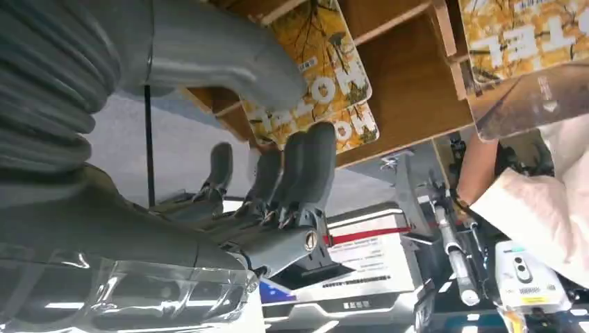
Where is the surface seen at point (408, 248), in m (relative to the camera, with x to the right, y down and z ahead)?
(2.244, 1.575, 5.942)

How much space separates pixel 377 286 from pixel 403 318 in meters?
0.741

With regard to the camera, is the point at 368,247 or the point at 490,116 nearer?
the point at 490,116

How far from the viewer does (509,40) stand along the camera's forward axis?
0.346 feet

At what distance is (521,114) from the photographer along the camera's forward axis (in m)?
0.125

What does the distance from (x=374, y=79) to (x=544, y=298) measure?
6.316ft

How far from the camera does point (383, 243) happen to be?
599.9 centimetres

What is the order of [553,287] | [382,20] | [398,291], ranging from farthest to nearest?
1. [398,291]
2. [553,287]
3. [382,20]

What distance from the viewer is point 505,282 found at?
5.150ft

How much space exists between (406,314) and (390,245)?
1.313 meters

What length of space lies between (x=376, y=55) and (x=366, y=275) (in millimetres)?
6375

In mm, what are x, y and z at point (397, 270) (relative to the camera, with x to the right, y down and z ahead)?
(2017, 2009, 5879)

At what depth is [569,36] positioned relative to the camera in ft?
0.331

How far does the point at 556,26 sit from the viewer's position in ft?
0.331

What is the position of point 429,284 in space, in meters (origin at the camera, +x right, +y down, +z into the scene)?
(2.625, 2.252, 5.819)

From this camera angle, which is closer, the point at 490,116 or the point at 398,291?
the point at 490,116

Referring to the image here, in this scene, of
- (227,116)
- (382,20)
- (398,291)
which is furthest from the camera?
(398,291)

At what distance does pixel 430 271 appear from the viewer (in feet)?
19.270

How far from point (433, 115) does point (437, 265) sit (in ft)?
21.714

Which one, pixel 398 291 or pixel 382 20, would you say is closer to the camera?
pixel 382 20

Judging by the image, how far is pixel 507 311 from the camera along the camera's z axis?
5.168ft

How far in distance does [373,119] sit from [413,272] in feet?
21.365

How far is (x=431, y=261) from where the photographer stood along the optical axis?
5.893 meters
